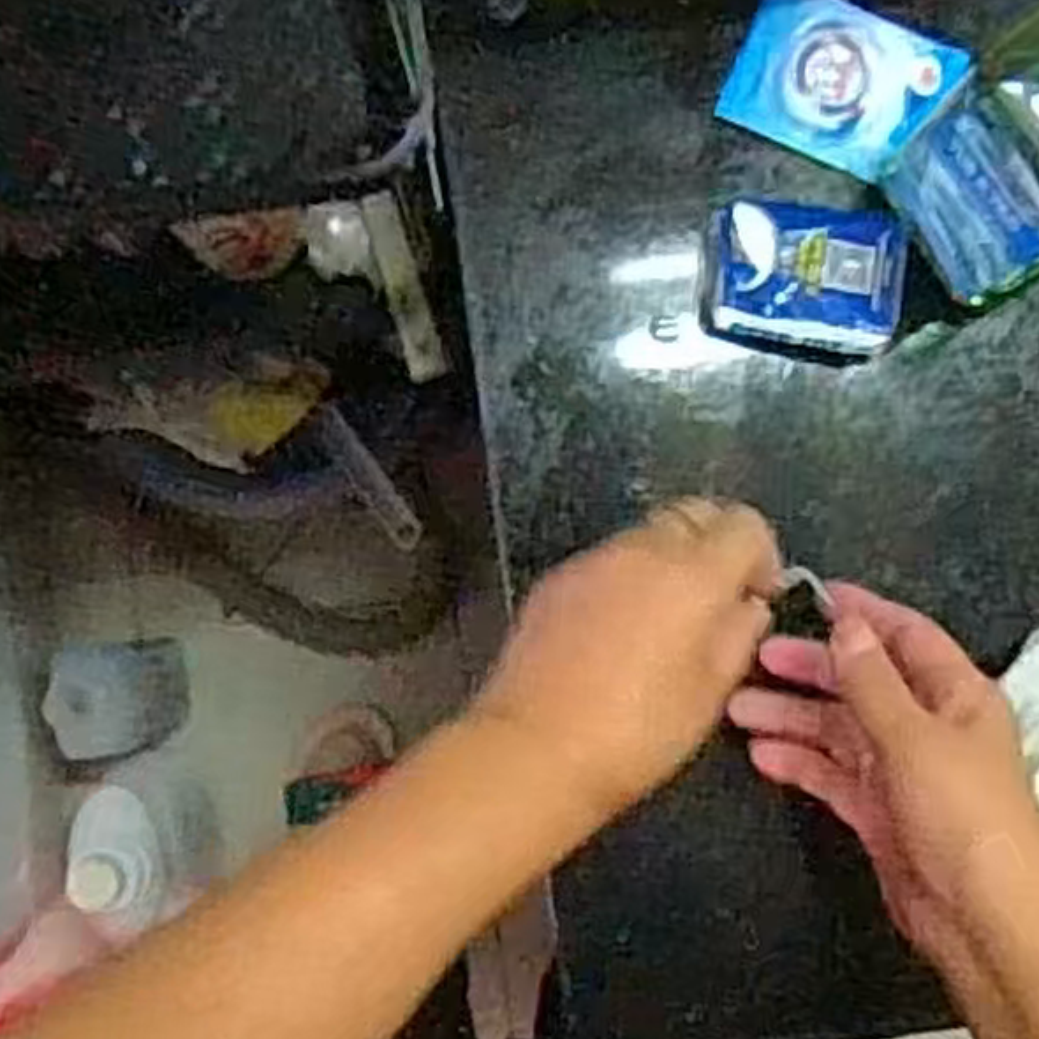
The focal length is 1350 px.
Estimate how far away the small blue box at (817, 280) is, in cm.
56.8
